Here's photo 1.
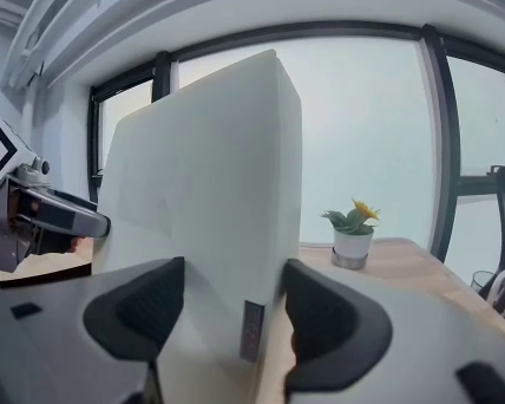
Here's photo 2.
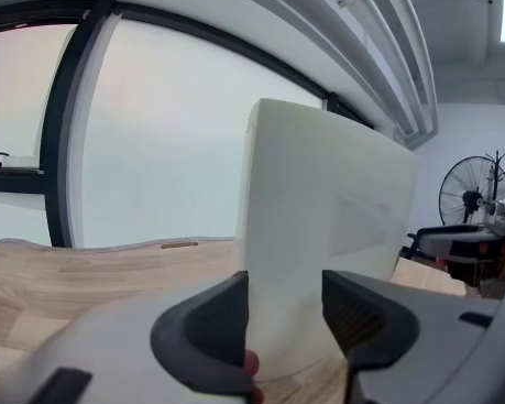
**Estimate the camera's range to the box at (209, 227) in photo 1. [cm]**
9.5

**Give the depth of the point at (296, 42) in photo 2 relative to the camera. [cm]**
69.2

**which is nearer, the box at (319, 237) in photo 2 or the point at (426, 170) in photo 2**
box at (319, 237) in photo 2

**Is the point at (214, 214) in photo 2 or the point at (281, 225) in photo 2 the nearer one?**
point at (281, 225) in photo 2

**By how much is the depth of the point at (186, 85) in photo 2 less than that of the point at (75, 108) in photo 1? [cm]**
23.2

